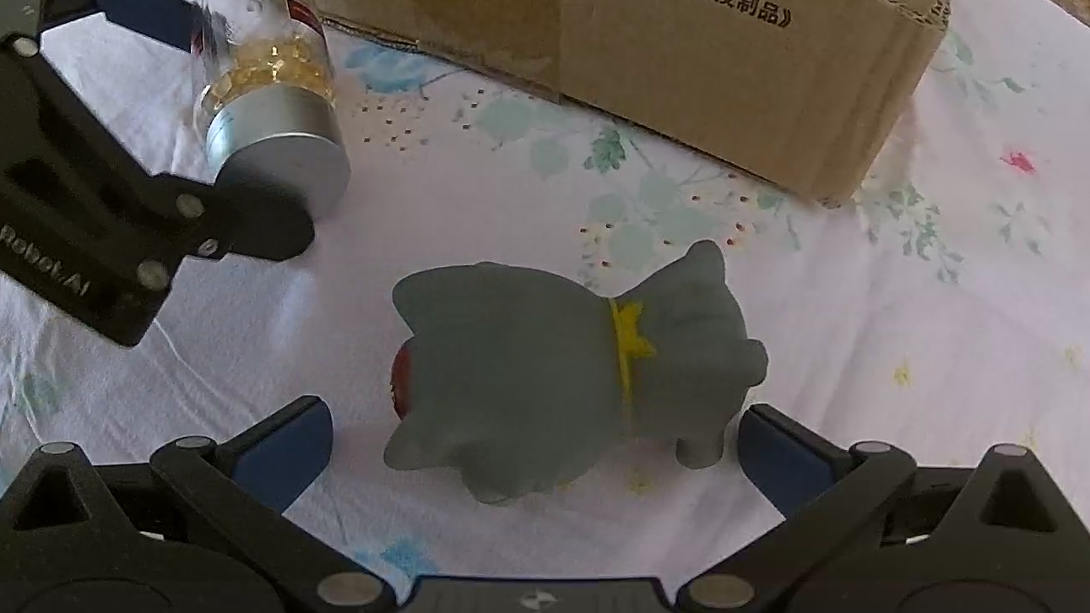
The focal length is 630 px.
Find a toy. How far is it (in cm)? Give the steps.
Position in the image: (567, 367)
Edges: (563, 277), (582, 475)
Apparent span = √((582 - 563)² + (475 - 277)²) = 199 px
Real span ≈ 4.0 cm
Distance = focal length × real span / apparent span = 630 × 4.0 / 199 = 12.7 cm
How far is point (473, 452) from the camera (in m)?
0.112
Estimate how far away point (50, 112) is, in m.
0.108
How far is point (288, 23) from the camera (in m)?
0.167
